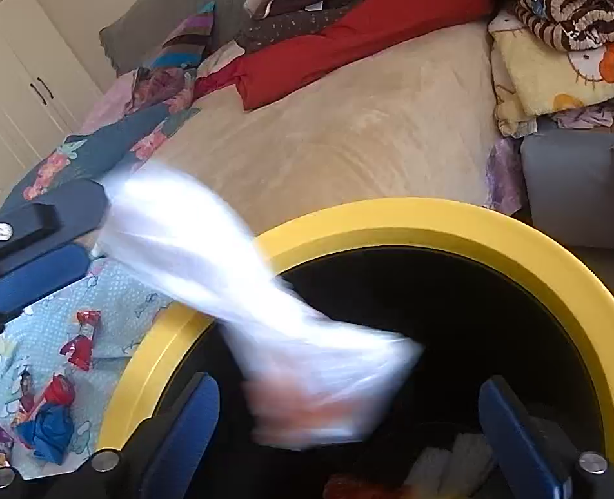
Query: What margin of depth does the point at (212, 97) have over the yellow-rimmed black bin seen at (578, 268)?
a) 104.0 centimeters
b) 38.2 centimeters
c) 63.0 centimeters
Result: a
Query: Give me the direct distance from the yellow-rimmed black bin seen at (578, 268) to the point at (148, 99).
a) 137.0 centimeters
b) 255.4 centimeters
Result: a
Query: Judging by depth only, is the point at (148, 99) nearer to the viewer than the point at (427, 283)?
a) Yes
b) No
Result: b
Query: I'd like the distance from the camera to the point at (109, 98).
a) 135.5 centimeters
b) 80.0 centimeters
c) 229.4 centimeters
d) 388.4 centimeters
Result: a
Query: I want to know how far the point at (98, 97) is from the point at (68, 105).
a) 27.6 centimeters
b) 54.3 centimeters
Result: a
